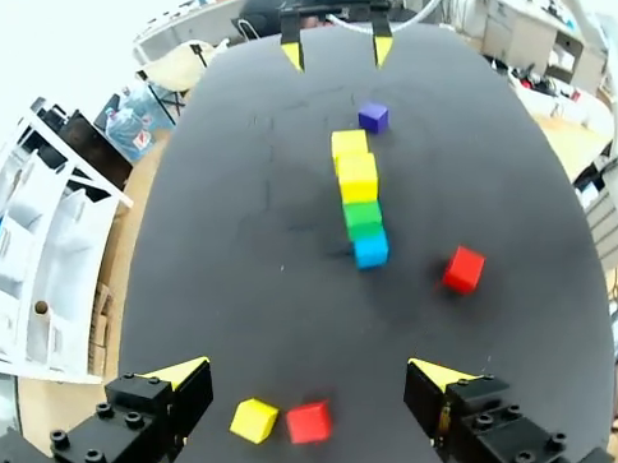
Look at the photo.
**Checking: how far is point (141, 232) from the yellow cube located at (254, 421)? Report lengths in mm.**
320

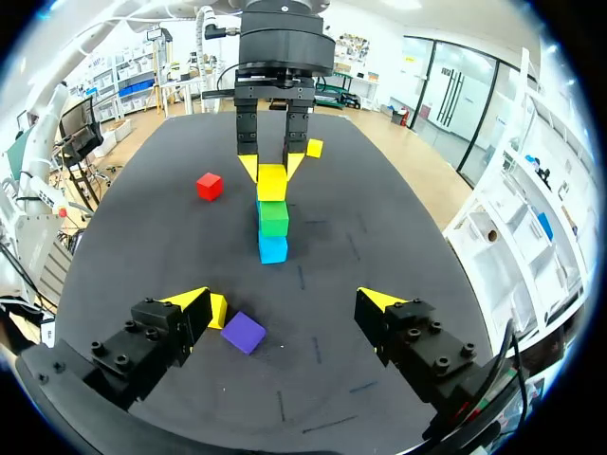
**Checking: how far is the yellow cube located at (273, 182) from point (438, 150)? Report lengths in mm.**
4098

